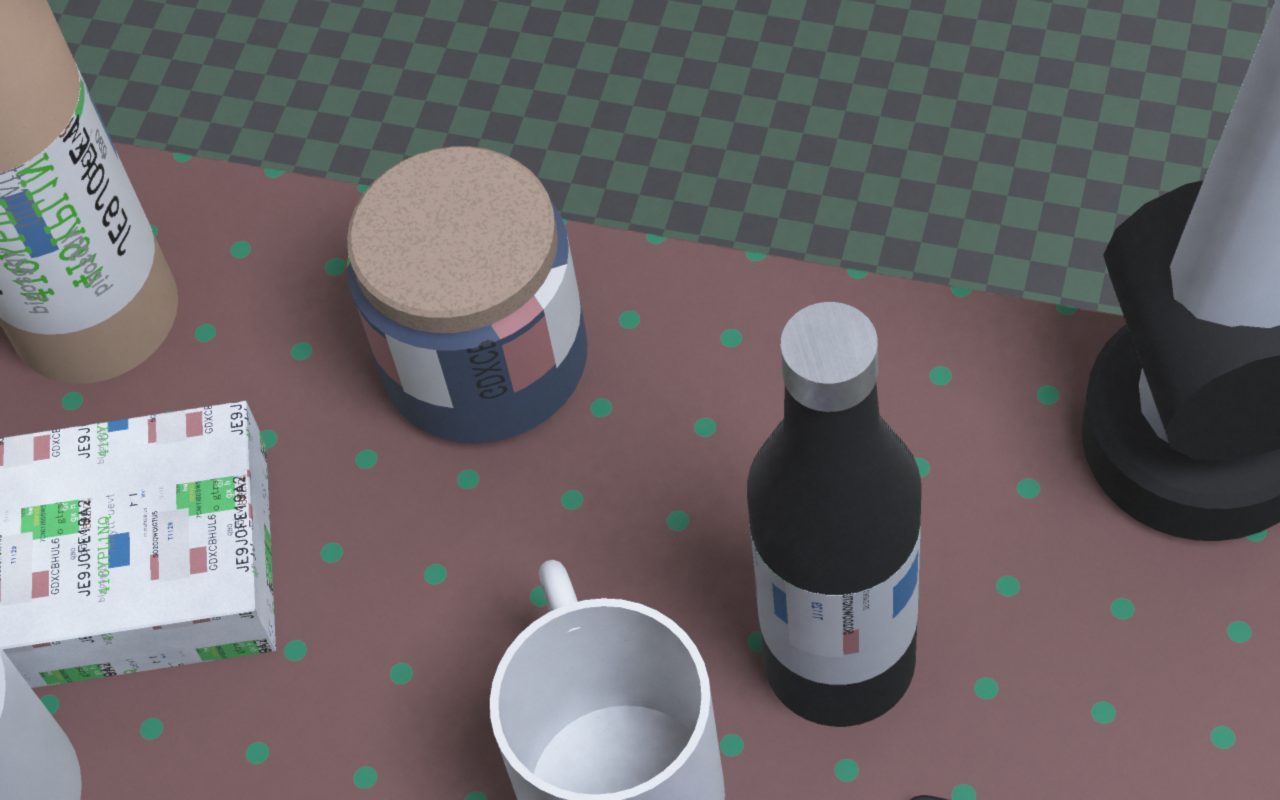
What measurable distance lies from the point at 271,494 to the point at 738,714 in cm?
22.2

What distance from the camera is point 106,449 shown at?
0.958 metres

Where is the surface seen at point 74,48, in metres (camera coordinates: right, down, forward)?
(-0.467, -0.290, 1.936)

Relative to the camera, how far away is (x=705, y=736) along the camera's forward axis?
819 mm

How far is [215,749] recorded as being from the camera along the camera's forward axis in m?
0.927

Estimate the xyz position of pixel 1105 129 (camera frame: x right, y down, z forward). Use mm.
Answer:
(358, -208, 1803)

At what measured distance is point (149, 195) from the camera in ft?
3.517

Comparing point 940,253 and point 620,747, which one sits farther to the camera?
point 940,253

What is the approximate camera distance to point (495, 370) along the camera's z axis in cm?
93.7

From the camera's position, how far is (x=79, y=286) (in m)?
0.965

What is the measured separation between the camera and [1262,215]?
2.590ft

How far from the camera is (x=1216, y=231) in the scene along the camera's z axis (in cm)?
81.4

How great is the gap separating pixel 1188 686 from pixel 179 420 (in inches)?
16.43

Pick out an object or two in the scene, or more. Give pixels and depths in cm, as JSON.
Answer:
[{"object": "mug", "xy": [604, 704], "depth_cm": 91.4}, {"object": "bottle", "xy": [835, 529], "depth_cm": 78.1}]

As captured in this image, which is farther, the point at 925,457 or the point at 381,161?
the point at 381,161

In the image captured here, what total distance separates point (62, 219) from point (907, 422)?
1.158 ft

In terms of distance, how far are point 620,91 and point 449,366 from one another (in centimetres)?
96.3

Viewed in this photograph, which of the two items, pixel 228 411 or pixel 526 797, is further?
pixel 228 411
